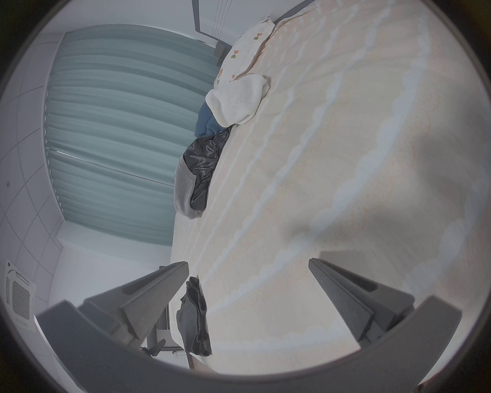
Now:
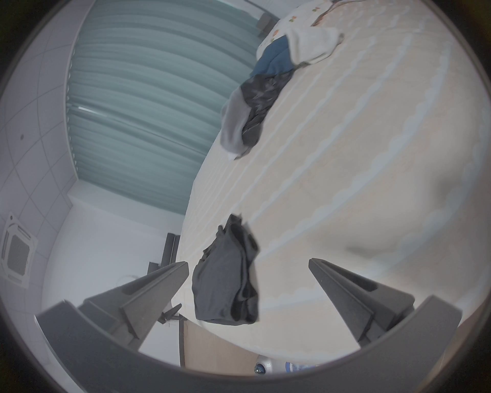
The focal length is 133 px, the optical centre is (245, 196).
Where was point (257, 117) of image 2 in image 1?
[203, 182]
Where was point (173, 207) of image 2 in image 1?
[159, 240]
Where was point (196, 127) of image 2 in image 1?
[169, 163]
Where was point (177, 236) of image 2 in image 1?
hidden
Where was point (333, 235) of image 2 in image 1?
[231, 317]
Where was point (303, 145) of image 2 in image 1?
[222, 236]
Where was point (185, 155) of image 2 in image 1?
[163, 190]
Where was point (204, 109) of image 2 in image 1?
[175, 145]
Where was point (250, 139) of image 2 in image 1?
[198, 207]
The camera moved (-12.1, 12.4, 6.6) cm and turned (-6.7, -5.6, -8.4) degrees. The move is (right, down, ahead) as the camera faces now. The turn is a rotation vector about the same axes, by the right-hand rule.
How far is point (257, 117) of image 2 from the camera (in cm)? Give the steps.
Same point in image 1: (203, 182)
Lens distortion: too large to triangulate
Estimated depth: about 35.6 cm
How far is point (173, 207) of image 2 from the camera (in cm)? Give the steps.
Same point in image 1: (159, 240)
Lens distortion: too large to triangulate
Estimated depth: about 250.0 cm
